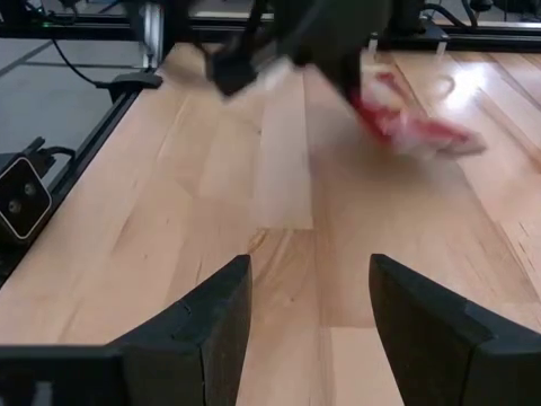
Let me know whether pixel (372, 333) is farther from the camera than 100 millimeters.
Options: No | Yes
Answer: Yes
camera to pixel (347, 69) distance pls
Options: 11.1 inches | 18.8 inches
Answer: 11.1 inches
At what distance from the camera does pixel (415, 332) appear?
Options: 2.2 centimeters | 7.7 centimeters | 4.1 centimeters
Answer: 7.7 centimeters
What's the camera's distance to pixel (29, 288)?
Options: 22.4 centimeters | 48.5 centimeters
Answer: 22.4 centimeters
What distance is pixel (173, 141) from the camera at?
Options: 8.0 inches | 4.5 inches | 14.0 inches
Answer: 14.0 inches
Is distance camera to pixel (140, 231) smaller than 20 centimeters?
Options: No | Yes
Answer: No
